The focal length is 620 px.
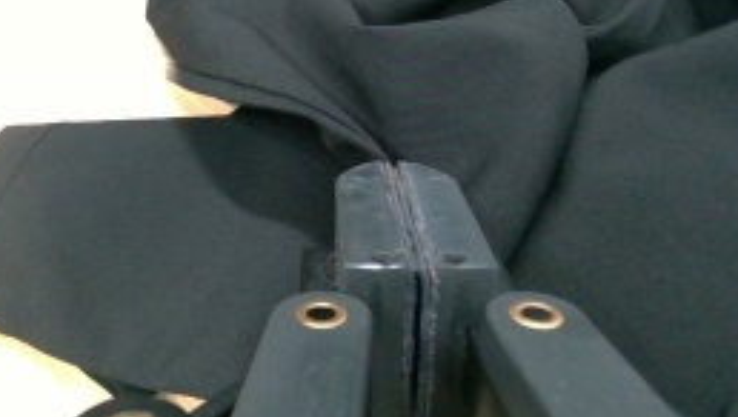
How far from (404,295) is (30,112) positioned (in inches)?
7.58

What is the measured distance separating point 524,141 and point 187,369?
97 millimetres

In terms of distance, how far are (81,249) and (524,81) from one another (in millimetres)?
127

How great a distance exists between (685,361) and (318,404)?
79 mm

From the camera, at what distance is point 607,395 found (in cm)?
5.9

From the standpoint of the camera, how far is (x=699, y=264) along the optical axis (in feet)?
0.40

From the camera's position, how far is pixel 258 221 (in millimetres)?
175

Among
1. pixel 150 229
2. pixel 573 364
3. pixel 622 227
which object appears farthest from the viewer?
pixel 150 229

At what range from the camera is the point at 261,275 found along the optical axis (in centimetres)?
16.6

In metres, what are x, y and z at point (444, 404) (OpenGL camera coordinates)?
(0.010, -0.025, -0.083)

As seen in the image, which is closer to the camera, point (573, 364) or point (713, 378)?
point (573, 364)

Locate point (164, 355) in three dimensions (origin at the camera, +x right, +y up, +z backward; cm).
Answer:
(-5.0, -3.6, -15.3)

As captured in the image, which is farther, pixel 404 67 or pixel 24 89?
pixel 24 89

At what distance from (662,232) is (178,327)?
115 millimetres

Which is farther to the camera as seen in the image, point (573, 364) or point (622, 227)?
point (622, 227)

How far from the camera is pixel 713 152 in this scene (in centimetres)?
15.0

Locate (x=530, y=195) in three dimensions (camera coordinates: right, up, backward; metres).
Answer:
(0.037, 0.003, -0.145)

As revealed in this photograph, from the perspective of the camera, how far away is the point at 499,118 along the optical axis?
152 mm

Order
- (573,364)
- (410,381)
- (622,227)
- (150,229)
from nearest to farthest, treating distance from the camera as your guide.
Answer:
(573,364) < (410,381) < (622,227) < (150,229)

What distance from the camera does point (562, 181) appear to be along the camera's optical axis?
153 mm

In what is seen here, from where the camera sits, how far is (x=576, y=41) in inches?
6.59

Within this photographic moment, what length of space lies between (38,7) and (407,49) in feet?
0.60

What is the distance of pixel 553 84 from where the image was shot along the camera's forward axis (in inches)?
6.08
